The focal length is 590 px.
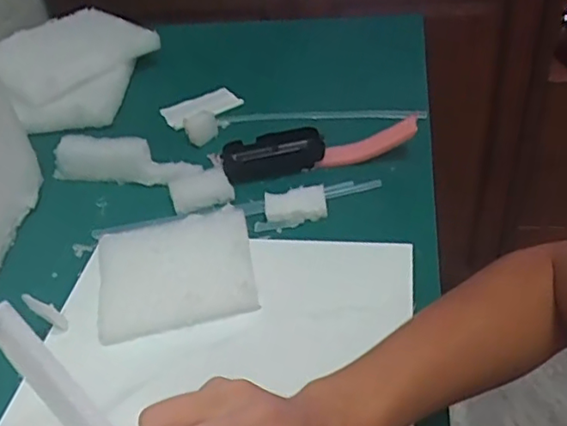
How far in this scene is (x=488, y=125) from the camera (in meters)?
1.398

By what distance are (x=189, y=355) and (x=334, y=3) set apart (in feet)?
2.376

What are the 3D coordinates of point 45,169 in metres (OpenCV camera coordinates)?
(-0.277, -0.050, 0.691)

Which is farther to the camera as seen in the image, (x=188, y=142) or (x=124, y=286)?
(x=188, y=142)

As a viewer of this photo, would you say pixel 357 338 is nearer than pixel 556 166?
Yes

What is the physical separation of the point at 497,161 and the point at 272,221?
0.922 m

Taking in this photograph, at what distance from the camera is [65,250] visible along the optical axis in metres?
0.592

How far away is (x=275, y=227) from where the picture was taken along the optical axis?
1.904 ft

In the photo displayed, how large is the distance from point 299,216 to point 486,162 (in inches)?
35.05

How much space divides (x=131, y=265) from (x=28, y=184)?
8.03 inches

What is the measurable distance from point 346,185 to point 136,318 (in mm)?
251

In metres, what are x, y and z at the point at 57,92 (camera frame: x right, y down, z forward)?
(-0.288, -0.154, 0.758)

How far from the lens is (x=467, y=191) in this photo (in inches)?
54.59

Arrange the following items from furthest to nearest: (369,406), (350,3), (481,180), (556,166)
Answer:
(481,180), (556,166), (350,3), (369,406)

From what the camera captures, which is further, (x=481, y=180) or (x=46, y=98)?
(x=481, y=180)

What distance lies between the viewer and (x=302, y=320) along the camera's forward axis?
1.600ft

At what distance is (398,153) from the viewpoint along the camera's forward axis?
24.87 inches

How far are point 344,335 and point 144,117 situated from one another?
43.4 cm

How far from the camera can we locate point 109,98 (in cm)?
77.4

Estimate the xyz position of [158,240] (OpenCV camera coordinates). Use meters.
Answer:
(-0.112, 0.025, 0.534)

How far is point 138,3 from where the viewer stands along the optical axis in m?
1.024

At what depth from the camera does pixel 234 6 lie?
1088 mm

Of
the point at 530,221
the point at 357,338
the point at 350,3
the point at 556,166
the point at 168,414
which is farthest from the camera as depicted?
the point at 530,221
